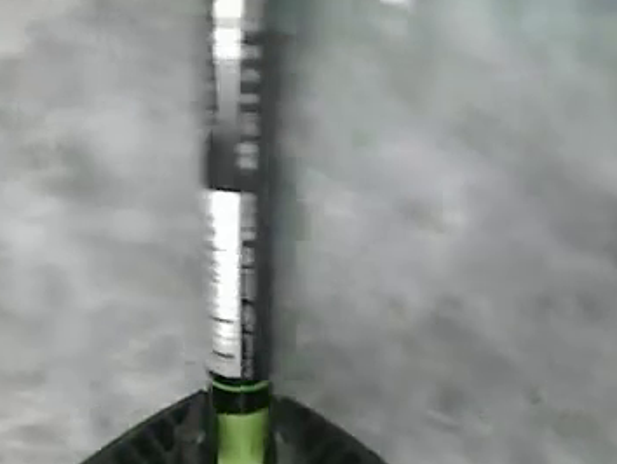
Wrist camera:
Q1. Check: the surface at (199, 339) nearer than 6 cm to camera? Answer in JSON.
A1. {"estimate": false}

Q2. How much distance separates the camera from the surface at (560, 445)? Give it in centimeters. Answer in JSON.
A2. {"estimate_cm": 13}

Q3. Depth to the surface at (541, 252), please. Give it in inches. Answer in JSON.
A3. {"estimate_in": 5}

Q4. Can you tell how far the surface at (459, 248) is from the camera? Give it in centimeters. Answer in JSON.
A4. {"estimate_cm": 13}

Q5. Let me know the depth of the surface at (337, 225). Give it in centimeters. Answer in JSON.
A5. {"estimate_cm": 12}

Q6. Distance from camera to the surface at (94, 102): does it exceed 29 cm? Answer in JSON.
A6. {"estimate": false}

